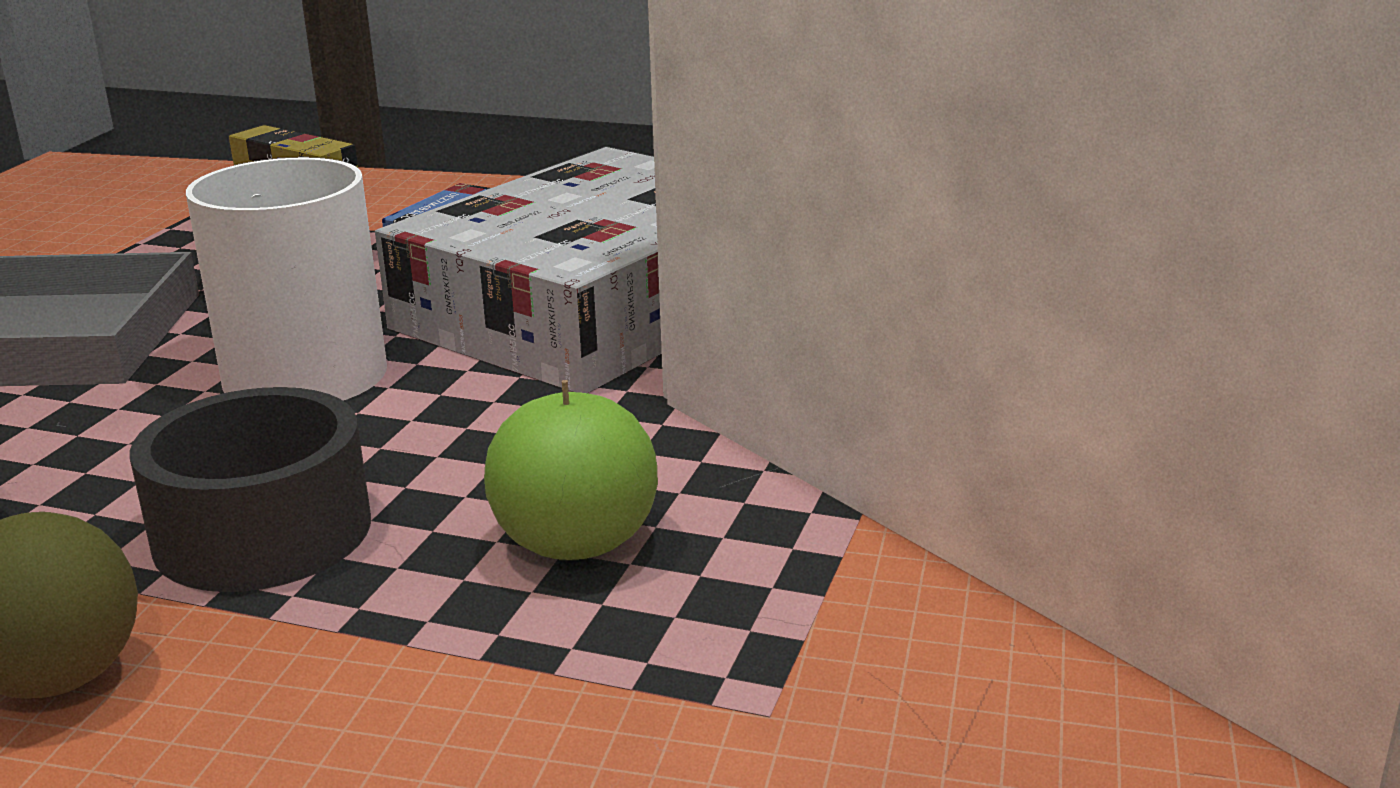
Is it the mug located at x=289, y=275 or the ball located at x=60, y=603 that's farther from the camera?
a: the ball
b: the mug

b

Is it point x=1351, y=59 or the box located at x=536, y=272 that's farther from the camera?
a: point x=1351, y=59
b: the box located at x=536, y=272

b

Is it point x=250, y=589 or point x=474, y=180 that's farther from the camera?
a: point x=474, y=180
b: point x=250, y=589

a

